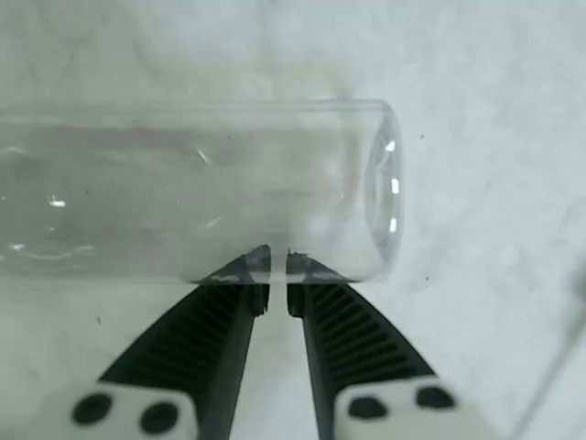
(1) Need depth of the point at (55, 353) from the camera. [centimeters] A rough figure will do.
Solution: 14
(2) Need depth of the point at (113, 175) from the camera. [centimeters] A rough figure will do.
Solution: 12
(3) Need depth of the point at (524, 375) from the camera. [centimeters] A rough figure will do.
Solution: 14
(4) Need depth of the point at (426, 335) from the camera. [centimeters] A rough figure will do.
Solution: 14
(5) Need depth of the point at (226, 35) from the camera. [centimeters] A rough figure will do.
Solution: 11
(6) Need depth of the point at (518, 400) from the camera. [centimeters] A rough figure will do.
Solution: 15
